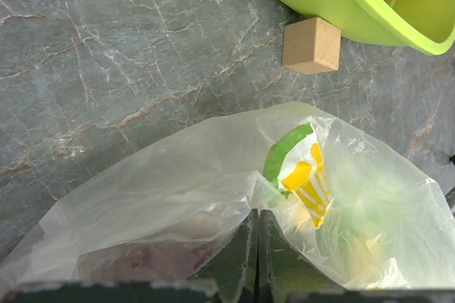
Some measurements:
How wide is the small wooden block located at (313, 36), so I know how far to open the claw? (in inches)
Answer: About 1.6 inches.
